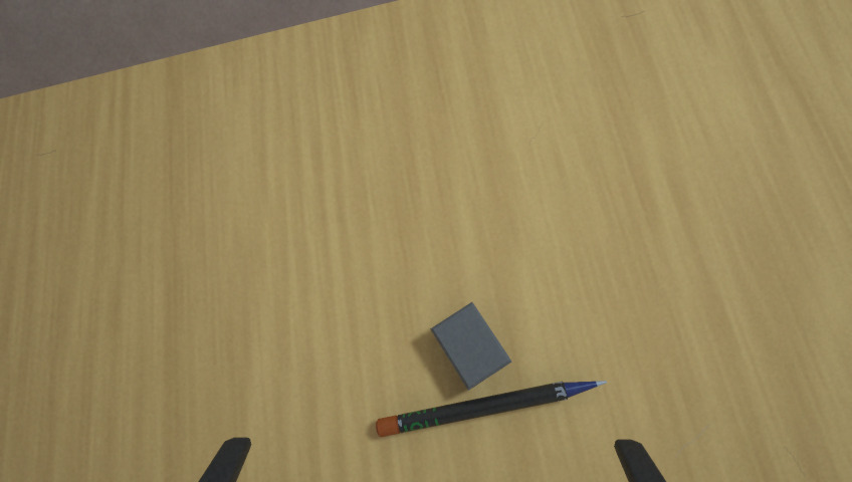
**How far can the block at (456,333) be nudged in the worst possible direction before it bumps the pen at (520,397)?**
around 4 mm

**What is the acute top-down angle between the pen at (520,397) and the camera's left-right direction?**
around 11°

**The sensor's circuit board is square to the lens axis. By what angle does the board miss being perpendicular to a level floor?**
around 72°

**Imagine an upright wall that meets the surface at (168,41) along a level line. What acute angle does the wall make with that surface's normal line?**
around 90°

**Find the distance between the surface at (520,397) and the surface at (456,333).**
around 39 mm

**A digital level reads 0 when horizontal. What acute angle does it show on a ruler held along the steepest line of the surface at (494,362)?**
around 1°

